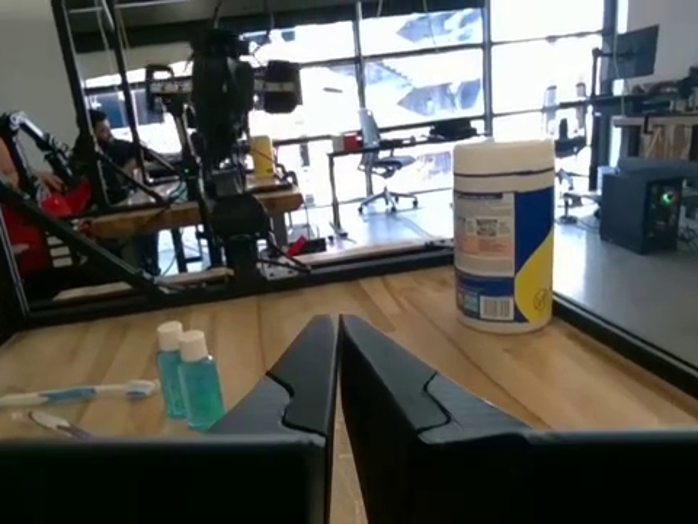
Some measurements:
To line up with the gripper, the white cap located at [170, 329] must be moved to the right in this image.
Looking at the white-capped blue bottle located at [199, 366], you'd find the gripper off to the right in this shot.
